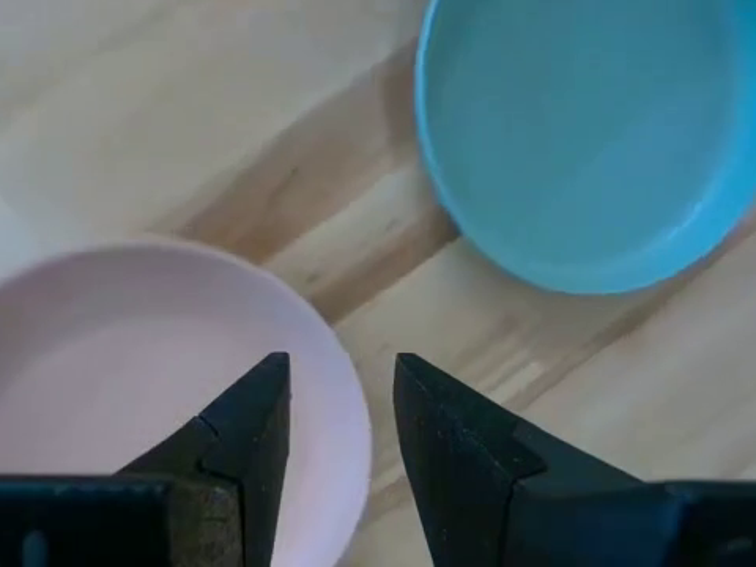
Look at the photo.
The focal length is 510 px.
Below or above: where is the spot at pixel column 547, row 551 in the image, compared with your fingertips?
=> Below.
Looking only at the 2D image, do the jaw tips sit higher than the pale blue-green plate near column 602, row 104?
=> No.
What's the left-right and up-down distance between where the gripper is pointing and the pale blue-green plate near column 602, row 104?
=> 135 millimetres right and 55 millimetres up.
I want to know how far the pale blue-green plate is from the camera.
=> 246 millimetres.
